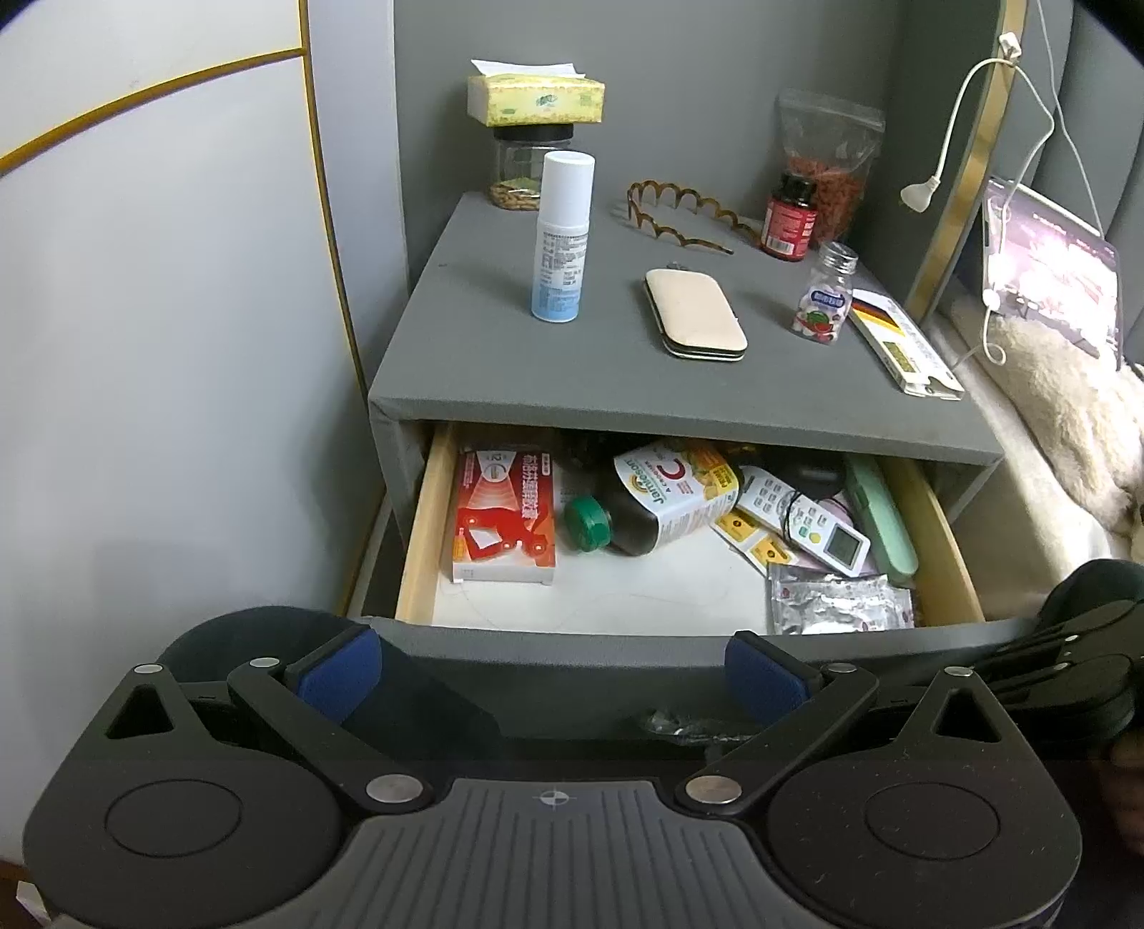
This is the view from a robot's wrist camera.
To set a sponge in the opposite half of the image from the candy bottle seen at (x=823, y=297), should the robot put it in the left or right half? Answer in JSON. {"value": "left"}
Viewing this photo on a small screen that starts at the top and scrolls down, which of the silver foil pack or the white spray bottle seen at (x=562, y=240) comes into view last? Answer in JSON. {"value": "the silver foil pack"}
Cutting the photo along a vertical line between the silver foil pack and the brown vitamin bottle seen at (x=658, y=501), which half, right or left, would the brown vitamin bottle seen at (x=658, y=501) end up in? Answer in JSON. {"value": "left"}
